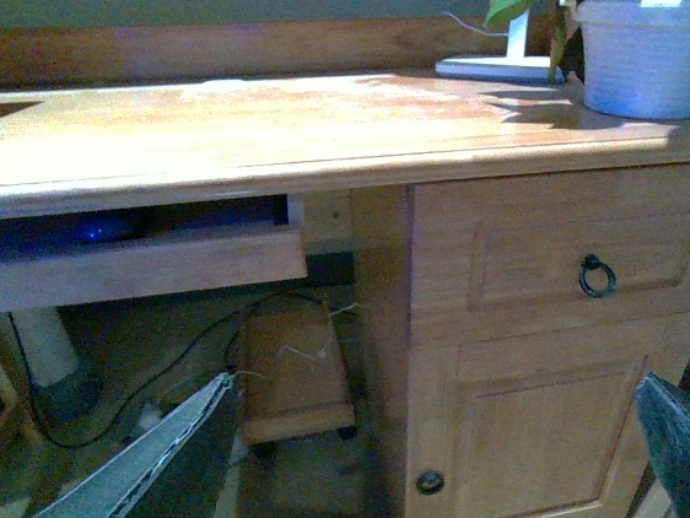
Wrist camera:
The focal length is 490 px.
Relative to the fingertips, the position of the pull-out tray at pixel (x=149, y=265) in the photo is higher.
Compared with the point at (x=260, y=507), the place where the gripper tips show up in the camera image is higher.
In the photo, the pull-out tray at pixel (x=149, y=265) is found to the left of the gripper.
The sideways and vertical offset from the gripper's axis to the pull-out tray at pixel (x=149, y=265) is 20.6 cm left and 11.4 cm down.
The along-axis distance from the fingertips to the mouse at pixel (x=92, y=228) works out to 28.1 cm.
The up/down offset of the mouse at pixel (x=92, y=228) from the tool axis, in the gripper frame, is 8.7 cm down.
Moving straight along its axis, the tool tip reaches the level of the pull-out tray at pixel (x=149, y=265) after 27.0 cm.
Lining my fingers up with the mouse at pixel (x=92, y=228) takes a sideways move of 25.0 cm left.
